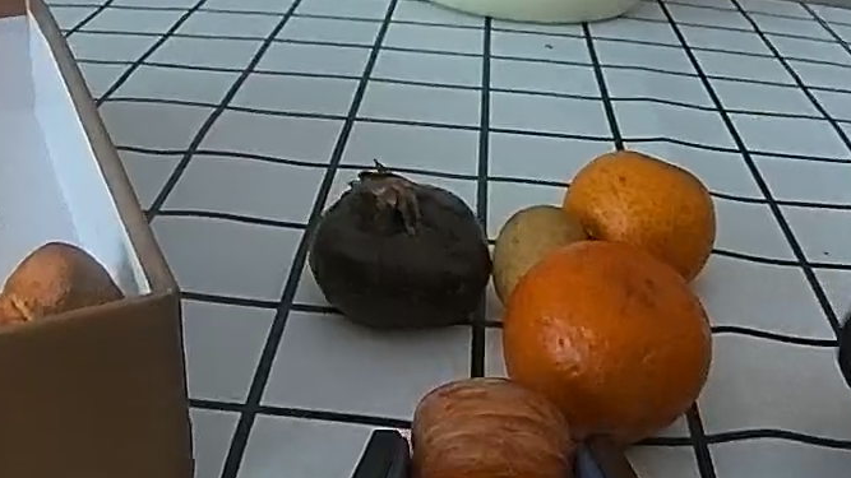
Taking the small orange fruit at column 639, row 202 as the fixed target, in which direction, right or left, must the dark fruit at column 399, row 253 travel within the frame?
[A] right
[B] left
[A]
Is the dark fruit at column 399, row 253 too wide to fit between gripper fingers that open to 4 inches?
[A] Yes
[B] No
[B]
